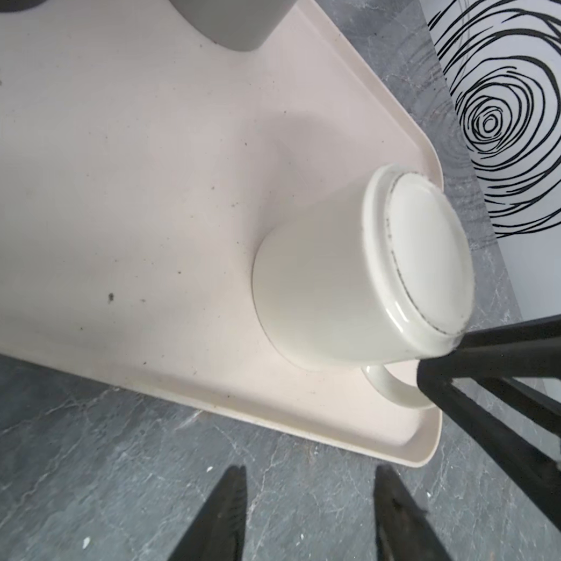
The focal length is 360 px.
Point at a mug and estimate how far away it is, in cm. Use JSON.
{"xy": [357, 270], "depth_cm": 14.0}
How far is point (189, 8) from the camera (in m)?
0.192
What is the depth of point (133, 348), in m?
0.142
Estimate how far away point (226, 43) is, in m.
0.209
